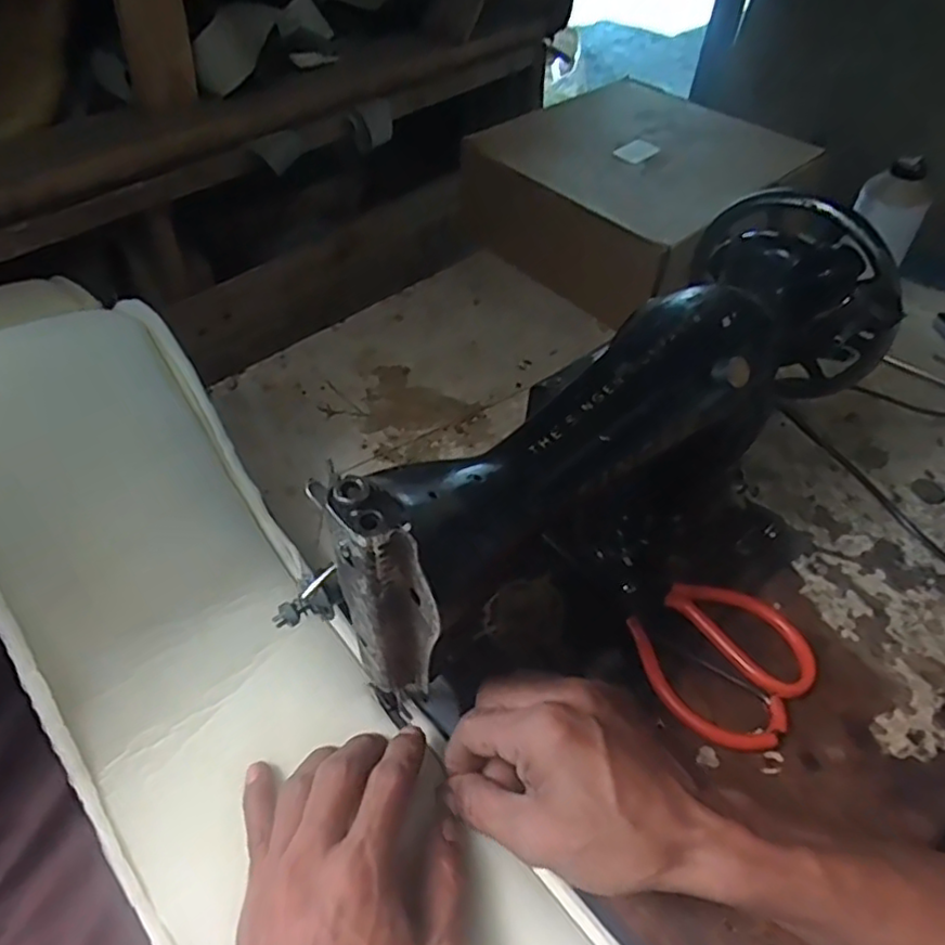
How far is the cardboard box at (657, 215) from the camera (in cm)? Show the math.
Opposite edges: (460, 166), (820, 166)
True size ≈ 36.4 cm
Apparent size = 820 - 460 = 360 px
Focal length ≈ 680 px
Depth = focal length × true size / apparent size = 680 × 36.4 / 360 = 68.8 cm
